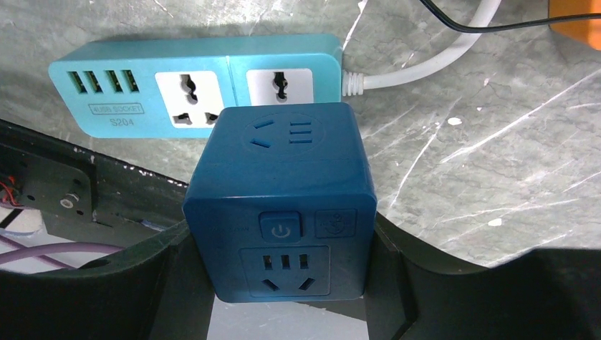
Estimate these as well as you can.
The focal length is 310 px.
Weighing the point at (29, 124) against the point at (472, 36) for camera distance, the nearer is the point at (472, 36).
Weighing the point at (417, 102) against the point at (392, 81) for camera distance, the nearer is the point at (392, 81).
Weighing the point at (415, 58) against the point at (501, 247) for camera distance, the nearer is the point at (415, 58).
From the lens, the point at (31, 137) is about 24 centimeters away.
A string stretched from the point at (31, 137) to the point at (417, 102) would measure 28 centimeters.
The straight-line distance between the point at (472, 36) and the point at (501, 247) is 20 centimeters.
